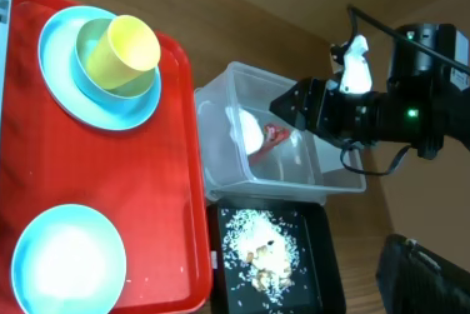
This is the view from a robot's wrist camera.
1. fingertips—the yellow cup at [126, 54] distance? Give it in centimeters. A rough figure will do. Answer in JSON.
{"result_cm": 40}
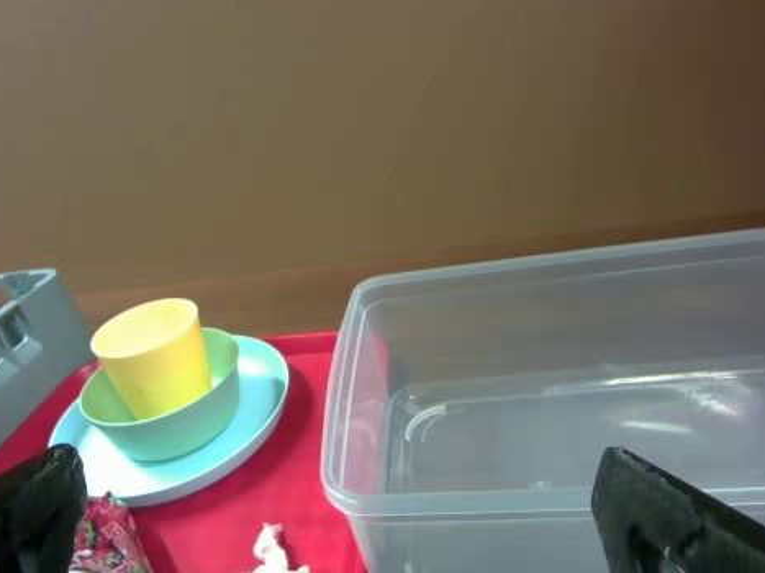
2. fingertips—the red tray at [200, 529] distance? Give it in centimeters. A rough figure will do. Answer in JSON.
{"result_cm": 26}
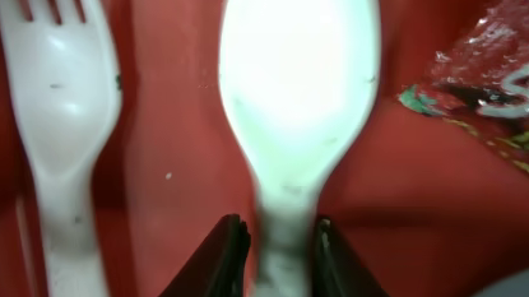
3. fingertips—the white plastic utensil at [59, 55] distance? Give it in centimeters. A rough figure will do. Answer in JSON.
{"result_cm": 6}
